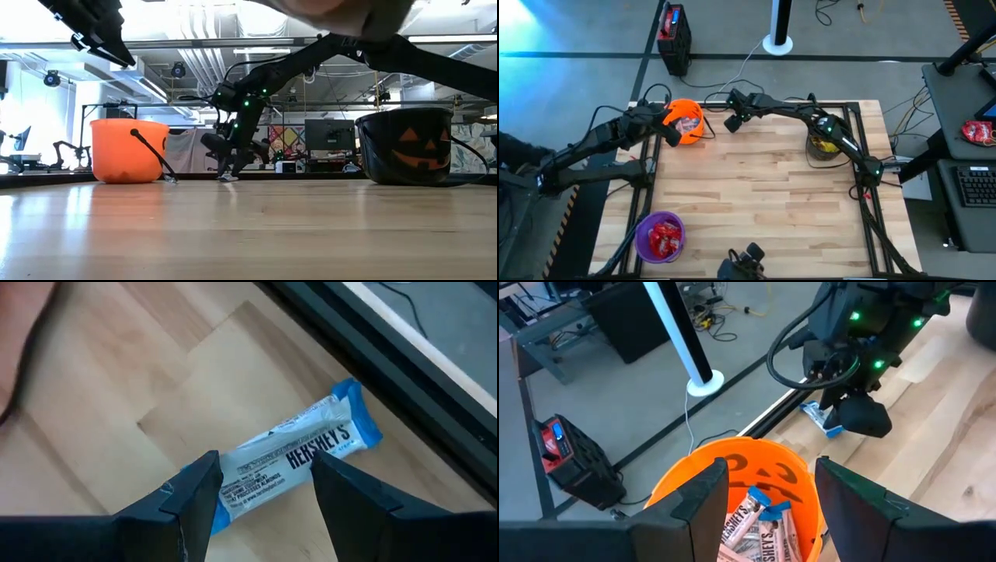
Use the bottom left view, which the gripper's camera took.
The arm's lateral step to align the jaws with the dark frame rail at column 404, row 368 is 6 centimetres right.
